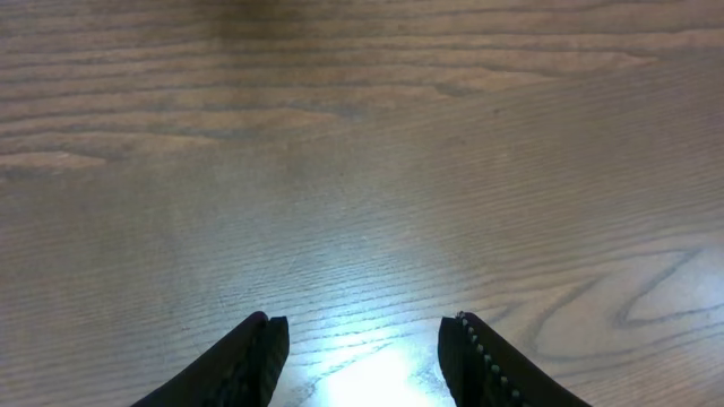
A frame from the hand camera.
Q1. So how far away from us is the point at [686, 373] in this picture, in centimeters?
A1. Roughly 36.1 centimeters.

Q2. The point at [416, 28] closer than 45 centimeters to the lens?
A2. Yes.

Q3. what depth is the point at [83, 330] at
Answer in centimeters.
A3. Roughly 25.2 centimeters.

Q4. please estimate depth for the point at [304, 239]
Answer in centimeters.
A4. Roughly 27.6 centimeters.

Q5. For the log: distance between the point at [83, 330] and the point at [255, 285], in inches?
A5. Roughly 4.7 inches.

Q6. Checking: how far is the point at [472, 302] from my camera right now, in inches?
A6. Roughly 12.1 inches.

